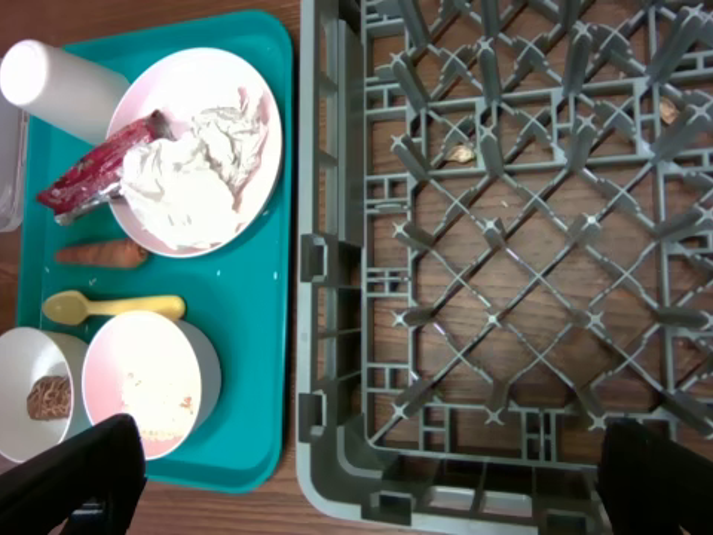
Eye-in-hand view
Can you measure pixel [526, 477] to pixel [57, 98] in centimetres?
47.9
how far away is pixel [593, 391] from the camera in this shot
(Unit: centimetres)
31.5
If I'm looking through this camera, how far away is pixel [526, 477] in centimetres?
31.6
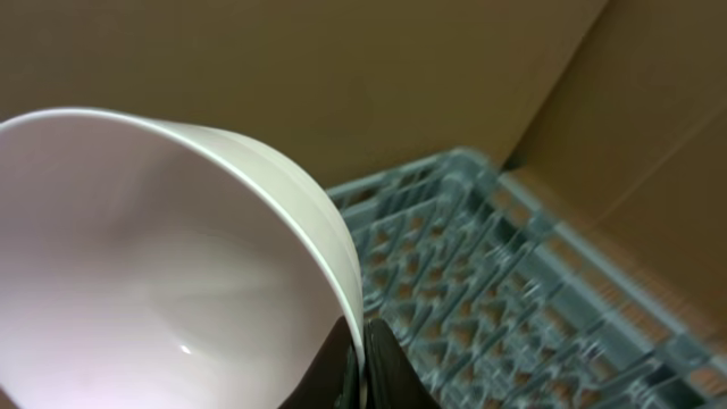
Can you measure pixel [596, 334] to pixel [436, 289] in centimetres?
19.5
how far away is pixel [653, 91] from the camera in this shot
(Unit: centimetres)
51.0
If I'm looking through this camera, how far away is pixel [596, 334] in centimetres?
42.8
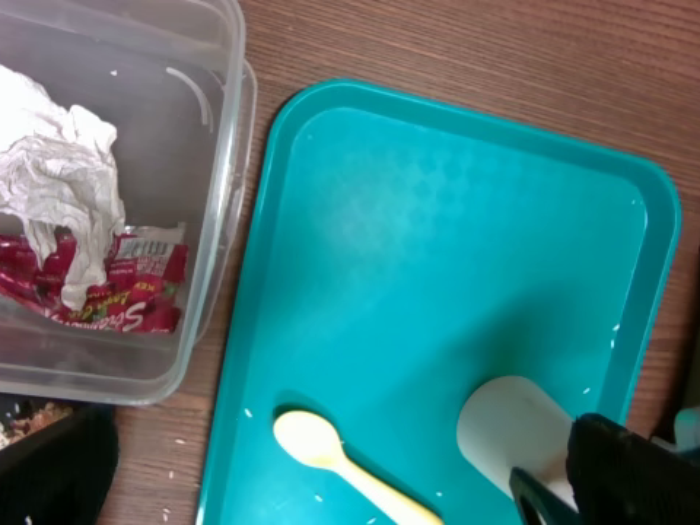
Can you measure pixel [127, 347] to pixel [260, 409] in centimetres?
11.1
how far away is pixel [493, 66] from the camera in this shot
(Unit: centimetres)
32.4
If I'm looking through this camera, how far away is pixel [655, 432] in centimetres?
39.2
